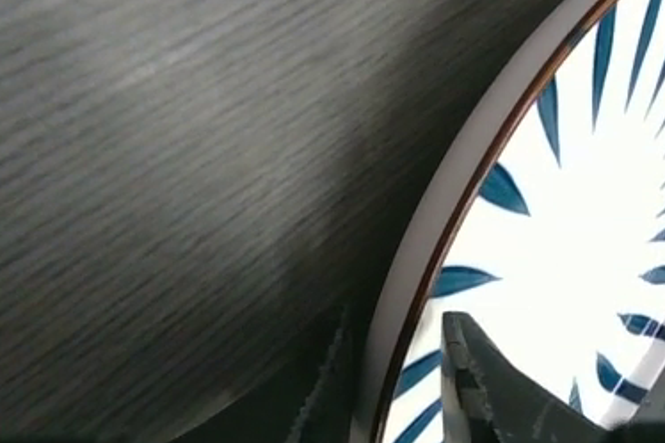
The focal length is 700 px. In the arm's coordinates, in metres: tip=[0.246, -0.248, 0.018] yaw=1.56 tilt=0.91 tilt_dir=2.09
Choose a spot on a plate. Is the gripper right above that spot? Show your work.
Plate: pixel (562, 226)
Where the gripper would land: (368, 304)
Offset right in the image: about 0.069 m
Offset up in the image: about -0.002 m
Image right, in the arm's axes = (cos(yaw), sin(yaw)) = (cos(1.56), sin(1.56)) = (0.011, 1.000)
Image up, in the arm's axes = (-sin(yaw), cos(yaw)) = (-1.000, 0.011)
Move = offset right * image right + offset up * image up = 0.069 * (0.011, 1.000) + (-0.002) * (-1.000, 0.011) = (0.003, 0.069) m
Goal = tip + move = (0.246, -0.248) + (0.003, 0.069) = (0.249, -0.179) m
Distance to move = sqrt(0.003^2 + 0.069^2) = 0.069 m
Lined up (within 0.02 m)? 0.069 >= 0.02, so no
